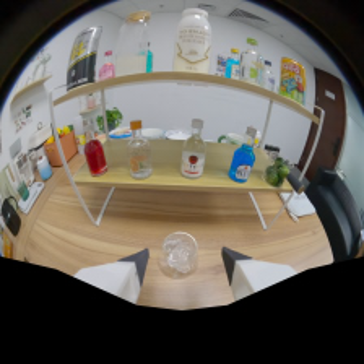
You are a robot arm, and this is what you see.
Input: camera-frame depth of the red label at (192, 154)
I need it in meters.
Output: 0.216m
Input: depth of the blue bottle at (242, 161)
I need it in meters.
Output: 0.220m
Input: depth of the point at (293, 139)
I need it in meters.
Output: 1.964m
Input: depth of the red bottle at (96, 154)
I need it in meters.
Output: 0.217m
